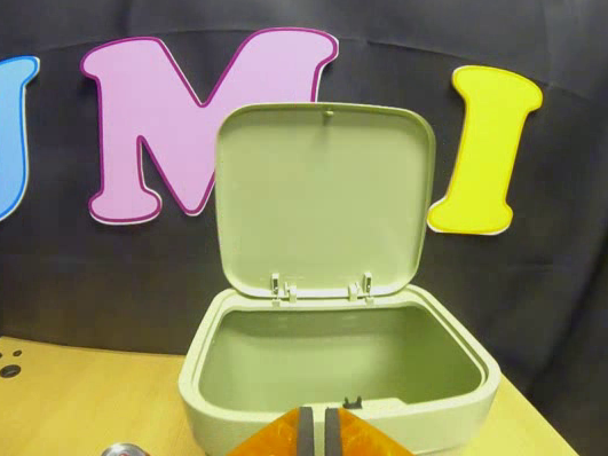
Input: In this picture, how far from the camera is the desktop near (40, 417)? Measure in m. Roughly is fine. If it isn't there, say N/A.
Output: 0.42
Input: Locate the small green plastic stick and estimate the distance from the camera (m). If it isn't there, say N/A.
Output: N/A
